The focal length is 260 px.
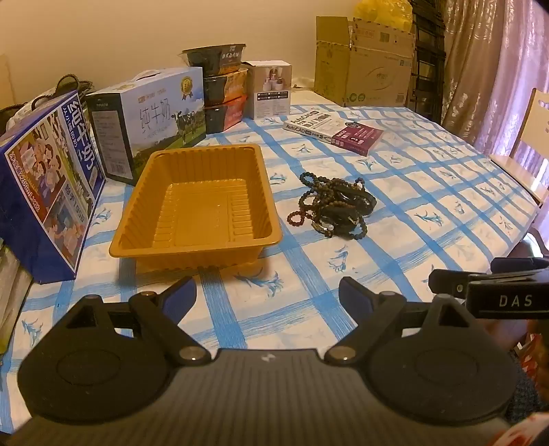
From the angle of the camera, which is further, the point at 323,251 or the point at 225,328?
the point at 323,251

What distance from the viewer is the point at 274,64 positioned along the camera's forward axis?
2.266 feet

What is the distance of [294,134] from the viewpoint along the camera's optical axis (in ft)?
2.233

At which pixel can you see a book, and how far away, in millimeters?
[334,132], 658 millimeters

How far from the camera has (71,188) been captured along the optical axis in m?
0.331

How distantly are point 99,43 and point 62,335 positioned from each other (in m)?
1.351

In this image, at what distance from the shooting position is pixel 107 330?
62 millimetres

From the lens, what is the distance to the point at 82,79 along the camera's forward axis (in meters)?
0.871

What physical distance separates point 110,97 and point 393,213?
0.554 metres

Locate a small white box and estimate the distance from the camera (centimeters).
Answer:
(270, 89), 72.7 centimeters

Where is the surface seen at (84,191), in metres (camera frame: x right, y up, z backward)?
(-0.332, 0.047, -0.380)

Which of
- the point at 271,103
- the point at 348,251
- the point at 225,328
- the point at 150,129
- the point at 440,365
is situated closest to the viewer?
the point at 440,365

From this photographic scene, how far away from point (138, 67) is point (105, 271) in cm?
111.0

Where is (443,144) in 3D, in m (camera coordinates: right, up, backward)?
(0.640, 0.259, -0.734)

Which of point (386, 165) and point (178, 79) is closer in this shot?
point (178, 79)

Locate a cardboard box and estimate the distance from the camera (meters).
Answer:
(363, 58), 0.831 meters

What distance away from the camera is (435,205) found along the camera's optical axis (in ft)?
1.473

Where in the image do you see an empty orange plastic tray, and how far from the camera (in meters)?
(199, 202), 0.438 meters

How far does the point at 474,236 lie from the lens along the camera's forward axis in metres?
0.376

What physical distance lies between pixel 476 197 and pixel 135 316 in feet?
2.355

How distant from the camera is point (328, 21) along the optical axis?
2.734 feet

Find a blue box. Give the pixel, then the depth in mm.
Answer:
[47,178], 258 mm
